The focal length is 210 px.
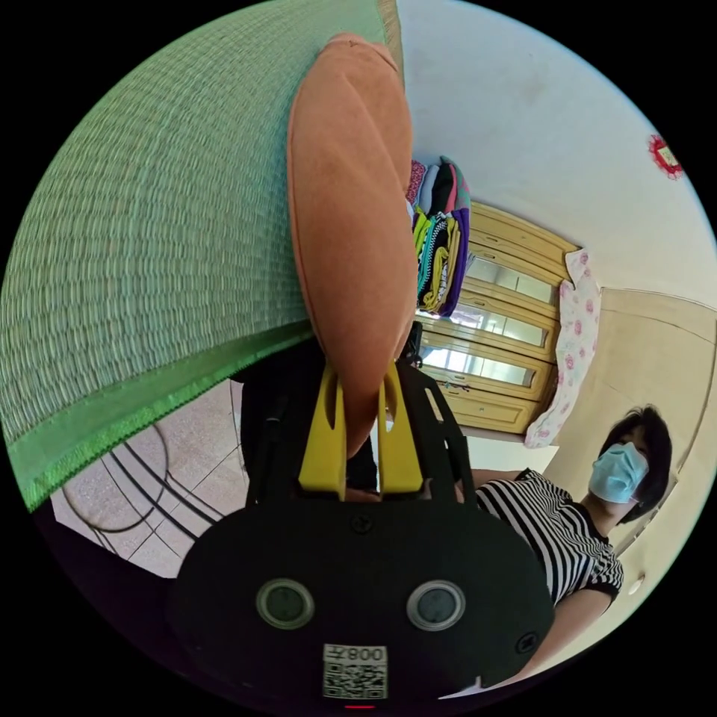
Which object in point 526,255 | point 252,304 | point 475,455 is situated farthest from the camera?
point 475,455

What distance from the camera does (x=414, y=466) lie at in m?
0.067

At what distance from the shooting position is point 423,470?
0.066m

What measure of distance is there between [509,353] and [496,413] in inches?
25.43

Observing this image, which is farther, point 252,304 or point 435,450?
point 252,304

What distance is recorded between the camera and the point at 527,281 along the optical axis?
1539 mm

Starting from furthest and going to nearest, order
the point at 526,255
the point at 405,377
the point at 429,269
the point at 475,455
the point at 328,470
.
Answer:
the point at 475,455 → the point at 526,255 → the point at 429,269 → the point at 405,377 → the point at 328,470

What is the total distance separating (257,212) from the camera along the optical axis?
0.134 metres

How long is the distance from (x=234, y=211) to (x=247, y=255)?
0.122 ft

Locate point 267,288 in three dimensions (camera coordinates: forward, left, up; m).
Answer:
(0.170, 0.084, 0.068)

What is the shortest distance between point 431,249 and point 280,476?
90.7 cm

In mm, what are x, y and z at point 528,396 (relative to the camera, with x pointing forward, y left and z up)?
(1805, -1797, -344)

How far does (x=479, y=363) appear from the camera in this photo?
1.871 meters

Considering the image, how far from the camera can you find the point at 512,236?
140.8cm

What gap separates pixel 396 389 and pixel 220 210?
15.9 cm

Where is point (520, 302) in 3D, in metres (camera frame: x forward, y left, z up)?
(1.597, -1.523, 0.588)

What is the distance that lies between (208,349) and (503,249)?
2187mm

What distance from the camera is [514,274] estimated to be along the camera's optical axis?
1553 millimetres

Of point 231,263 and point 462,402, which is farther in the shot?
point 462,402

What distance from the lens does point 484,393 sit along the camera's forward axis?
1889 mm

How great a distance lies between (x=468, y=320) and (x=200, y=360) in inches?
80.40

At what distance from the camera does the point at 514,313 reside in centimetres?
163.8

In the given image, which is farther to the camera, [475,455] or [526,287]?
[475,455]
